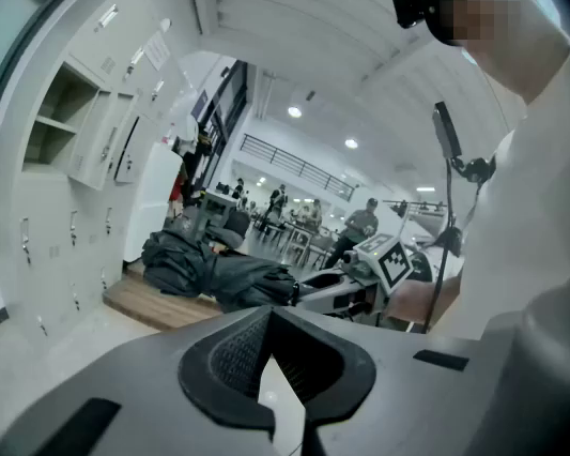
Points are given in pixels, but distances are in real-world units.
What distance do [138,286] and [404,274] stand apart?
172.0 cm

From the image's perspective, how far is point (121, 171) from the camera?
674 millimetres

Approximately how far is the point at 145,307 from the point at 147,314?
0.069m

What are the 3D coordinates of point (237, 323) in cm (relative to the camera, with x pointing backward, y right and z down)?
(-7.7, -2.5, 5.2)

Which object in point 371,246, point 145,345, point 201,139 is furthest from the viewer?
point 201,139

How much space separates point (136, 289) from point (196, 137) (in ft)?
5.952

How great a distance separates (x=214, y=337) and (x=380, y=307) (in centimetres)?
24.1

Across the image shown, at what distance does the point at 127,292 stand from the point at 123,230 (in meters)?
0.519

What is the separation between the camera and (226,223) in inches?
83.81

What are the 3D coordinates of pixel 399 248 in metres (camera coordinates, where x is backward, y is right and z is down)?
(-0.223, 0.174, 0.031)

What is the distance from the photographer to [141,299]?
945mm

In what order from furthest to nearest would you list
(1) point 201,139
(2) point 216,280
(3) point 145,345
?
(1) point 201,139, (2) point 216,280, (3) point 145,345

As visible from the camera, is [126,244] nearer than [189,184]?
Yes

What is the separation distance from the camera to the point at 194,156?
1.849 meters

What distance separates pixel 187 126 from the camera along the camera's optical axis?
1.484 m

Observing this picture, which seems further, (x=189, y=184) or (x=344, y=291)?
(x=189, y=184)

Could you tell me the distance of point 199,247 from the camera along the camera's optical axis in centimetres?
20.4

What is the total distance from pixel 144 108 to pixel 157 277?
114.6 centimetres

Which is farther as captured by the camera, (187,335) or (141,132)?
(141,132)

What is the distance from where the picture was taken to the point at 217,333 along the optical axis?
6.5cm

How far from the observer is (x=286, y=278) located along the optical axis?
0.224m

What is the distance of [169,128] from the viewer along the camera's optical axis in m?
1.065

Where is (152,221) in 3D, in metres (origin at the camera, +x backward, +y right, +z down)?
(-1.193, -1.206, -0.067)
